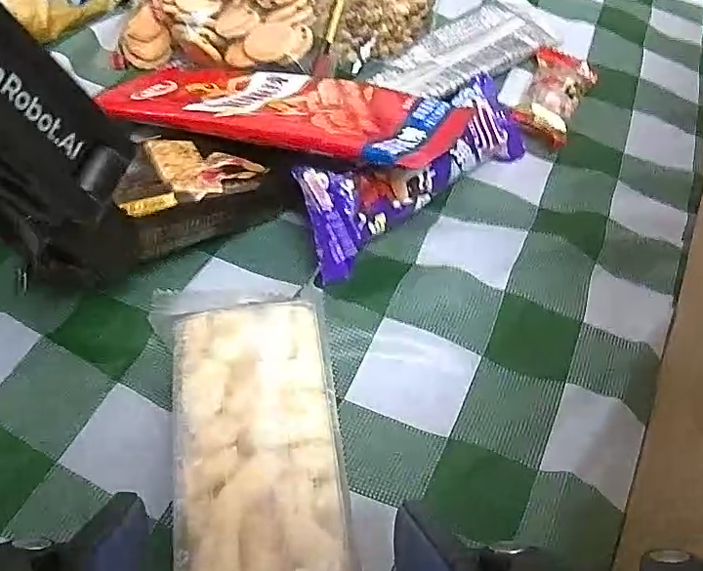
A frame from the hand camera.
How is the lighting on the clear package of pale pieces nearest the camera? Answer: Very bright, with glare.
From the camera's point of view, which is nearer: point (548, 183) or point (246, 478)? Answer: Point (246, 478)
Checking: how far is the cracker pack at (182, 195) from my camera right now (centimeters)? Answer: 22.8 centimetres
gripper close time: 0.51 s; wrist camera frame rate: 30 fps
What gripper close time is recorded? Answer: The recorded gripper close time is 0.51 s.
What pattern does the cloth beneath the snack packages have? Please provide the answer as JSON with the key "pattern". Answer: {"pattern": "checked"}
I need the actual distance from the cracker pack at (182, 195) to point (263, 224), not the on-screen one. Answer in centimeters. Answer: 3.6 centimetres
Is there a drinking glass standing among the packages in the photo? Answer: No, there is not.
